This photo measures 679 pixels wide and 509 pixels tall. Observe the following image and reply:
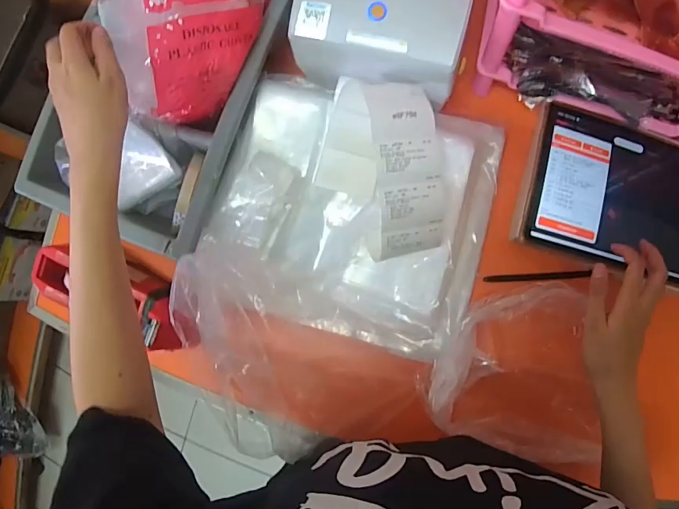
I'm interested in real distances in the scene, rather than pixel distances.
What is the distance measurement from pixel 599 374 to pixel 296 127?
1.331 ft

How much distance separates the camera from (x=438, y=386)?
0.47 metres

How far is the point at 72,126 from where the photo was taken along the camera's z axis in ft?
1.07

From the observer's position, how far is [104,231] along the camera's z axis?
33.4 cm

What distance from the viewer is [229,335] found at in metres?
0.45

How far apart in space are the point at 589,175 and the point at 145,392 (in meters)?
0.50

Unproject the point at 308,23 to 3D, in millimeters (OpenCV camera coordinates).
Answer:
(-30, -223, 426)

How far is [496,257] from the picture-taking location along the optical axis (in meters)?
0.54

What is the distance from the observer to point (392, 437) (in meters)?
0.55

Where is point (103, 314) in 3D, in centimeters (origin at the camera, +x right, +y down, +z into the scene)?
(-18.1, 5.0, 33.6)

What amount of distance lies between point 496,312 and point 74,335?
0.41 metres

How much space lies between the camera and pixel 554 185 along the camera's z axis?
19.16 inches

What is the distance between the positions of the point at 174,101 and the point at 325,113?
16.8cm

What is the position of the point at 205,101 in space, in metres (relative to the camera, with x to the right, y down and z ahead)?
(-0.138, -0.155, 0.460)

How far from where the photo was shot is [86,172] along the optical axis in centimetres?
32.9

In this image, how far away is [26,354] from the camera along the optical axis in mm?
1349
